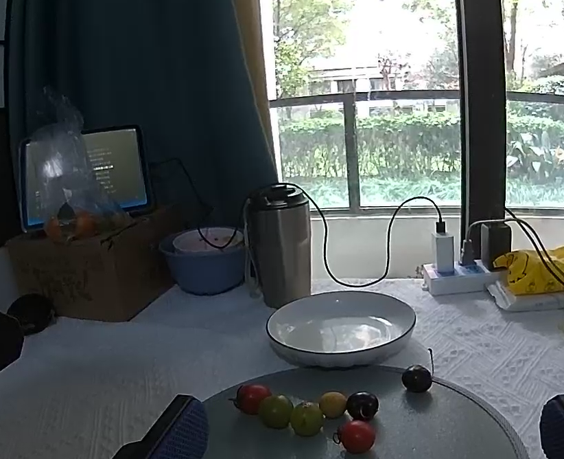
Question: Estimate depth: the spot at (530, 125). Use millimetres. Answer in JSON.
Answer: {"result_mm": 1840}

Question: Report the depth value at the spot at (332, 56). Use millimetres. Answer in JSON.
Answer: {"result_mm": 1667}

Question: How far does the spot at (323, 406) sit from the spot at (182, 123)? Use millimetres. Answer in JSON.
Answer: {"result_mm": 586}

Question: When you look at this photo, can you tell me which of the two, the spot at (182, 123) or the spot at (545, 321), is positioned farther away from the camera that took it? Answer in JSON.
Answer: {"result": "spot at (182, 123)"}

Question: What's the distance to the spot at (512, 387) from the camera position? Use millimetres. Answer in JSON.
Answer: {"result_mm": 348}

